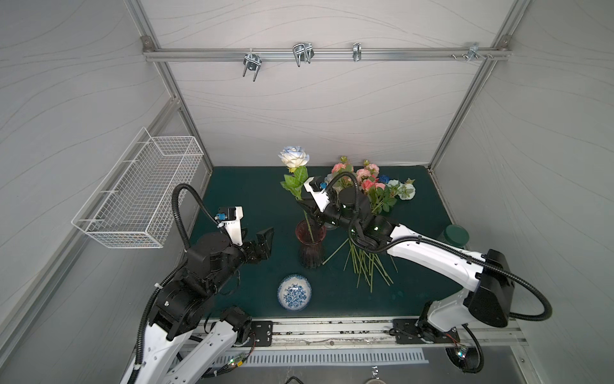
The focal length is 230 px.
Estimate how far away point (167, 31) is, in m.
0.792
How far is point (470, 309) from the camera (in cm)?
47.0
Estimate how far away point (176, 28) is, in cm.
79.0
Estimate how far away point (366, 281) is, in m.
0.856
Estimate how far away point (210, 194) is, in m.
1.127
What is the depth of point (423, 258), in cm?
49.3
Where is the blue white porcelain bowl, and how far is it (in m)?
(294, 292), 0.829 m
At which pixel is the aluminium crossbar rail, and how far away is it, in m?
(149, 53), 0.790 m
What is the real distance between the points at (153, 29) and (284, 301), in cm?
102.0
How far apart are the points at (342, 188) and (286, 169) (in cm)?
48.6
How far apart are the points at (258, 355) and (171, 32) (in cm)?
109.3
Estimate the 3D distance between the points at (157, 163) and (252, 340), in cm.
66.3
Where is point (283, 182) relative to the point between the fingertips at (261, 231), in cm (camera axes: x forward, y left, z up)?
2.3, -5.8, 13.5
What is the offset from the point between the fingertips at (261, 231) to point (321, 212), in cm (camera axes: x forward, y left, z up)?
-1.7, -16.6, 5.5
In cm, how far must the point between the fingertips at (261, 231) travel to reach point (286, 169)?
18.4
